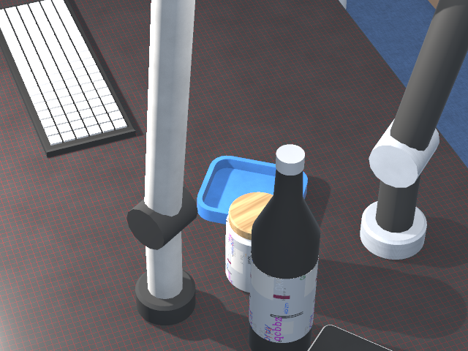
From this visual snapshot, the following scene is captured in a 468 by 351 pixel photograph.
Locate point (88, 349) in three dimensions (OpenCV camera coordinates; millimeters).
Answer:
(-174, 208, 1465)

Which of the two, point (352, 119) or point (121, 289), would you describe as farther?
point (352, 119)

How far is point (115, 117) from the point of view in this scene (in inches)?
69.00

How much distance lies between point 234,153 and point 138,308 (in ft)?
1.049

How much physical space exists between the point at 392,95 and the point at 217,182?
0.323 m

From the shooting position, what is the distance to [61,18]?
1927 millimetres

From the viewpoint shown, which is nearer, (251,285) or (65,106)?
(251,285)

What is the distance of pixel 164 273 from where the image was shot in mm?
1448

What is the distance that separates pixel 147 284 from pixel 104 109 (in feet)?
1.199

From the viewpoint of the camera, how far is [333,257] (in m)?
1.581

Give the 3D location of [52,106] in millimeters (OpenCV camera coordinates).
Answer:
(-262, -100, 1769)

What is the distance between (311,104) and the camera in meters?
1.806

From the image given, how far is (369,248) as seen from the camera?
5.188 feet

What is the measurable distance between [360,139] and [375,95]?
0.103 meters

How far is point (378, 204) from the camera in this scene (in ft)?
5.118

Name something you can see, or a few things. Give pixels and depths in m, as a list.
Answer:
- keyboard (61, 77): 1.817 m

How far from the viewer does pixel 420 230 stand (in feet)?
5.145
